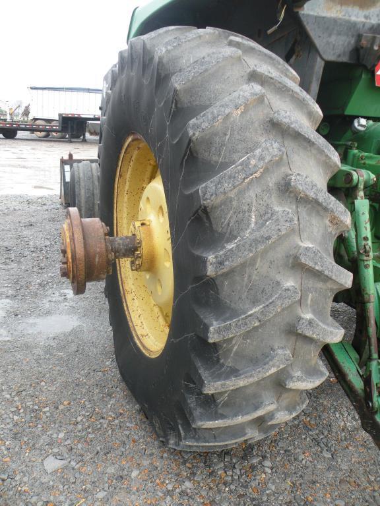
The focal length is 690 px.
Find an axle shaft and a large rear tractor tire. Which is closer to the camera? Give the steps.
Axle shaft: pixel (91, 250), depth ≈ 328.9 cm
Large rear tractor tire: pixel (218, 234), depth ≈ 264.2 cm
Comparison: 264.2 < 328.9
Closer to the camera: large rear tractor tire
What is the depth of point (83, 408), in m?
3.741
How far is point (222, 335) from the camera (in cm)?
262.4
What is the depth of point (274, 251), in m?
2.603
